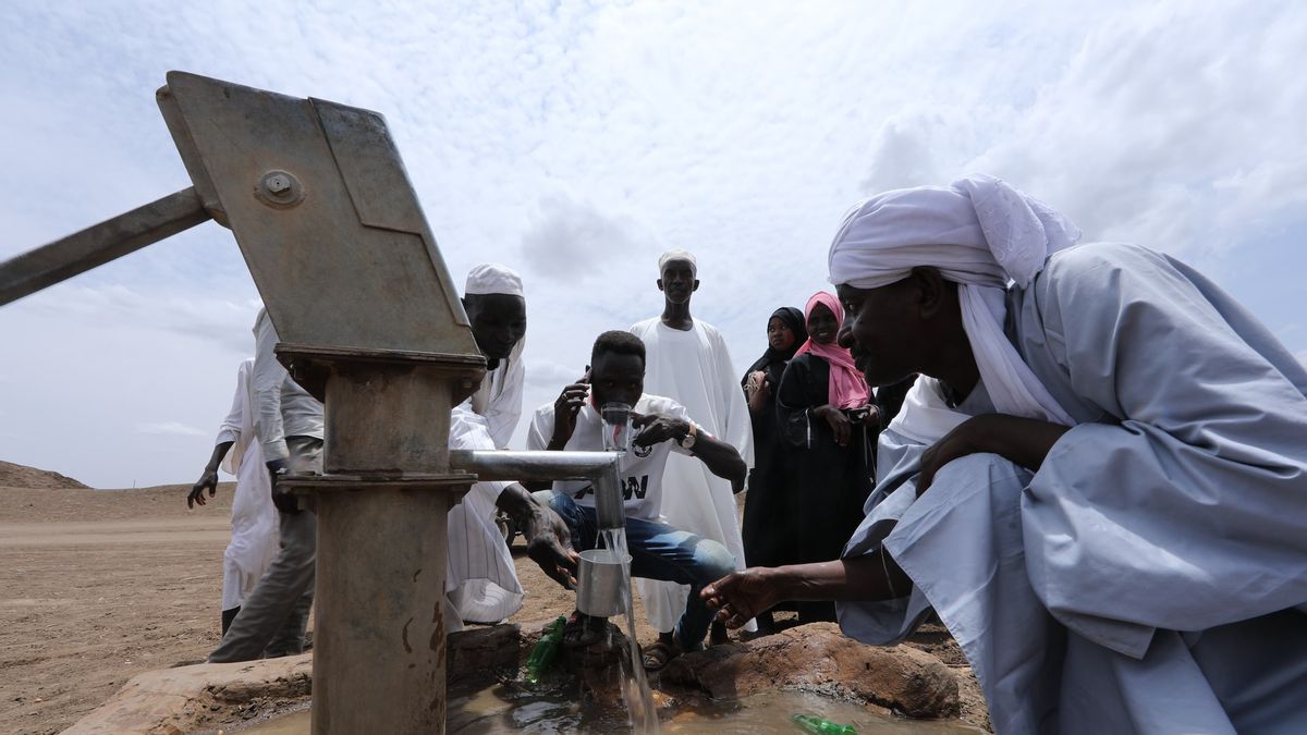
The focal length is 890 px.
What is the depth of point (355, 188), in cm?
114.0
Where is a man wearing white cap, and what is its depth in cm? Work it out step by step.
Pixel: (718, 415)
Opposite edges: (682, 250), (713, 642)
Size in the image = √((713 - 682)² + (642 - 250)²) = 393 px
Actual size ≈ 153.6 cm
Distance from the camera = focal length · actual size / size in the image = 890 · 153.6 / 393 = 347.8 cm
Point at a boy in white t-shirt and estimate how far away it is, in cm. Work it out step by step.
Pixel: (636, 482)
Opposite edges: (595, 342), (684, 650)
Size in the image = √((684 - 595)² + (650 - 342)²) = 321 px
Actual size ≈ 97.3 cm
Distance from the camera = focal length · actual size / size in the image = 890 · 97.3 / 321 = 269.8 cm
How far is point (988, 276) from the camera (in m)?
1.382
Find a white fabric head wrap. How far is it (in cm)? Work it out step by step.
Pixel: (962, 255)
Opposite edges: (891, 193), (1072, 423)
Size in the image = √((1072 - 891)² + (423 - 193)²) = 293 px
Actual size ≈ 45.1 cm
Distance from the camera = focal length · actual size / size in the image = 890 · 45.1 / 293 = 137.0 cm
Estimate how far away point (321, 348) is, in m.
1.078
